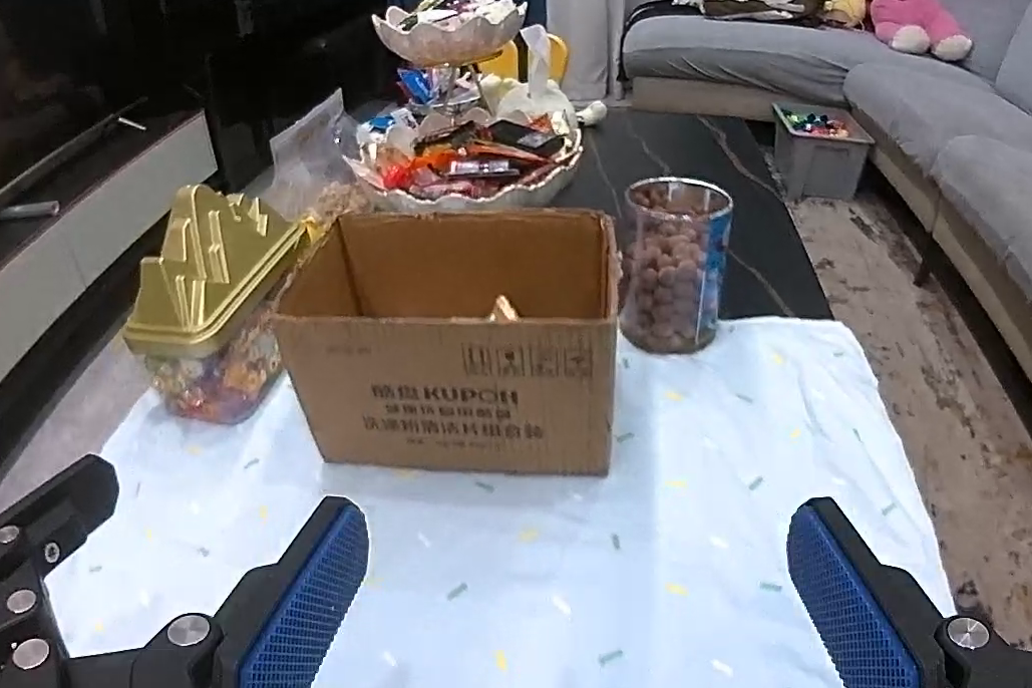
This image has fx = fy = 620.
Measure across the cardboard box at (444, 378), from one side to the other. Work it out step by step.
True size ≈ 20.5 cm
Edge pixels: (443, 469), (447, 213)
Size in the image = sqrt((447 - 443)^2 + (469 - 213)^2) = 256 px
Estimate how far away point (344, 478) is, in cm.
45.8
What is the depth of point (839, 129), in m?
1.74
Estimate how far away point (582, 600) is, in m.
0.38
